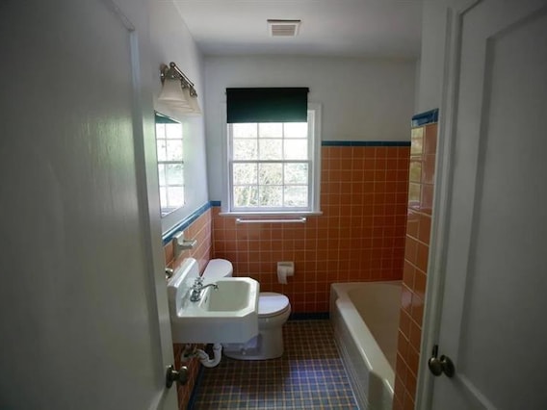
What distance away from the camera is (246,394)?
1.88 meters

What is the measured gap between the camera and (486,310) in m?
0.68

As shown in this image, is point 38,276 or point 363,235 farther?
point 363,235

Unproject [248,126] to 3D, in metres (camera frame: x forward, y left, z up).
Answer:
(2.61, 0.23, 0.75)

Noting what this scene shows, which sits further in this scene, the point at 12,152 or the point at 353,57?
the point at 353,57

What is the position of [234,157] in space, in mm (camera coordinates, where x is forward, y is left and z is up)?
(2643, 373, 459)

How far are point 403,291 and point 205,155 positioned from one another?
2.00 metres

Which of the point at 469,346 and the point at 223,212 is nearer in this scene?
the point at 469,346

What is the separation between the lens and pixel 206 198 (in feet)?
8.21

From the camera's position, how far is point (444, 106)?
811 mm

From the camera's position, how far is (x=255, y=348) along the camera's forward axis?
2.18 m

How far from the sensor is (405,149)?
259 centimetres

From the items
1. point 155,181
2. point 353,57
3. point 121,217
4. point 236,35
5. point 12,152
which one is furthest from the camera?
point 353,57

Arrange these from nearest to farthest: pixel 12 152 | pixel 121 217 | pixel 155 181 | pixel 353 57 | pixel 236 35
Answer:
1. pixel 12 152
2. pixel 121 217
3. pixel 155 181
4. pixel 236 35
5. pixel 353 57

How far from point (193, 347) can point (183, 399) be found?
0.92 ft

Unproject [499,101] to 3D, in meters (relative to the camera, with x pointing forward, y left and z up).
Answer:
(0.64, -0.54, 0.25)

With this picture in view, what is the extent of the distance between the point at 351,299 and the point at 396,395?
1357 mm

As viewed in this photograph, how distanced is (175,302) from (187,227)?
57cm

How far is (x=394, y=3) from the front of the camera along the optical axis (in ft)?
5.40

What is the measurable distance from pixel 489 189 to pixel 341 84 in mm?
2133

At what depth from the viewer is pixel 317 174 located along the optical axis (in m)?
2.60

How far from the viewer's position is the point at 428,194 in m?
0.93

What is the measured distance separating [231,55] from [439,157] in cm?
217
